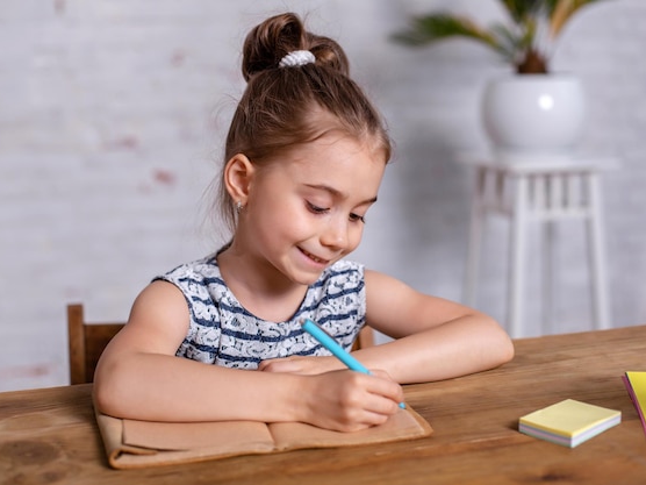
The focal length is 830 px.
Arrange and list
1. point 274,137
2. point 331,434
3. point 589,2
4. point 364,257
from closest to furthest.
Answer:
point 331,434 < point 274,137 < point 589,2 < point 364,257

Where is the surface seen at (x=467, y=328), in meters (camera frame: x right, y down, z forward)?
(0.19, 0.11, 1.09)

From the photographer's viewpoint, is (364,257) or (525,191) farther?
(364,257)

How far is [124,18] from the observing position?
8.04 feet

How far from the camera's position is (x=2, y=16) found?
234 cm

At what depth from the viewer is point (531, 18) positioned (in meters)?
2.40

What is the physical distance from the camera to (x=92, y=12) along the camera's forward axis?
7.93 ft

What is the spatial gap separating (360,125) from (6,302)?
5.66 ft

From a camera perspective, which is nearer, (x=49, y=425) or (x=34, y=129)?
(x=49, y=425)

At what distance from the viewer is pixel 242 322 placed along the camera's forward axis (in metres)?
1.17

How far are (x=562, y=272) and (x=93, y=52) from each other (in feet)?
6.06

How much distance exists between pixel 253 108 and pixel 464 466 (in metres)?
0.60

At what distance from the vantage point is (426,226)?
2.88 meters

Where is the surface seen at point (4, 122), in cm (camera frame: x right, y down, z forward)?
(-91, -34, 239)

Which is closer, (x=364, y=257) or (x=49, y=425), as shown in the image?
(x=49, y=425)

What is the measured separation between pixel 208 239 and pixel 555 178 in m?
1.10

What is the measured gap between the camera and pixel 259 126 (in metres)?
1.13

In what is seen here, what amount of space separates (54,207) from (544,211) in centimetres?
145

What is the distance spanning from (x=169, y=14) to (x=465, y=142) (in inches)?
42.6

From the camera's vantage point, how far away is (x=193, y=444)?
0.78 m

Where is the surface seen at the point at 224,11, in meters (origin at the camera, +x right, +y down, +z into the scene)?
(-0.30, -0.70, 2.54)

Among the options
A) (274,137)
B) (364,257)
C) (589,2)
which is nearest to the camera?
(274,137)

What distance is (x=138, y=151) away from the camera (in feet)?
8.28
